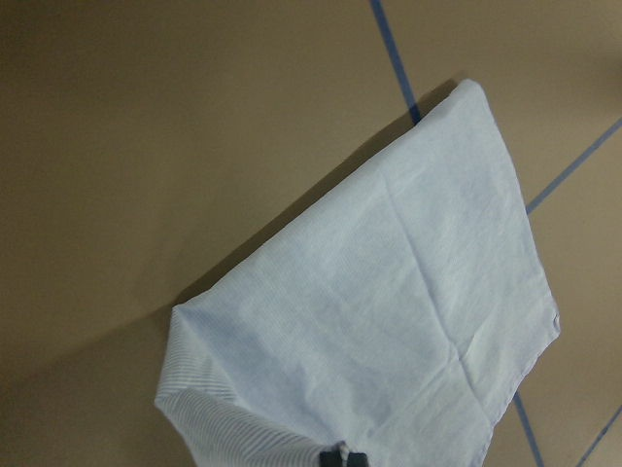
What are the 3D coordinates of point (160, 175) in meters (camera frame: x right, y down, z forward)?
(-0.096, -0.039, 0.290)

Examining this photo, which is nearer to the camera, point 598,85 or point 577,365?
point 598,85

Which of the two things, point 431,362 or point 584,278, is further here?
point 584,278

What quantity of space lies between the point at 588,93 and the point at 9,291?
1.919 feet

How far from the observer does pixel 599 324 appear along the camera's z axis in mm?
595

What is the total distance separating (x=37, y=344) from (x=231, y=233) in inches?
5.34

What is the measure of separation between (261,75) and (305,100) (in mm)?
38

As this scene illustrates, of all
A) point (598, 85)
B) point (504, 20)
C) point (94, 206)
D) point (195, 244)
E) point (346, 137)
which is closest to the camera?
point (94, 206)

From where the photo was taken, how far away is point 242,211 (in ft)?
1.053

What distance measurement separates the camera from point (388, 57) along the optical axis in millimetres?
366

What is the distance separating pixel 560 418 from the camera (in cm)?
58.0

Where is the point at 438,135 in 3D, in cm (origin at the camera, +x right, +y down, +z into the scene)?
(11.1, -8.8, 39.6)

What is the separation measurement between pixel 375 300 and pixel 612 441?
1.770ft

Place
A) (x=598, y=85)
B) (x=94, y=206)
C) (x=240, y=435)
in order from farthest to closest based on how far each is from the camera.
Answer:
(x=598, y=85), (x=94, y=206), (x=240, y=435)

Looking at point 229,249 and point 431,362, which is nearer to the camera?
point 229,249

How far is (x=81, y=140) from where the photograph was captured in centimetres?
26.5

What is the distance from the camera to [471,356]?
1.517ft

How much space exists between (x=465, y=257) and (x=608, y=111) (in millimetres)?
285

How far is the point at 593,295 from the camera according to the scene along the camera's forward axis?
1.898 feet

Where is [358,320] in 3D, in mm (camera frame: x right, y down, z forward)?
(40, 72, 386)

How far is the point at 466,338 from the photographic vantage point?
1.494ft

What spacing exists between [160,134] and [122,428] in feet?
0.637

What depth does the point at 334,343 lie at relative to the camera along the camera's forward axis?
0.377m
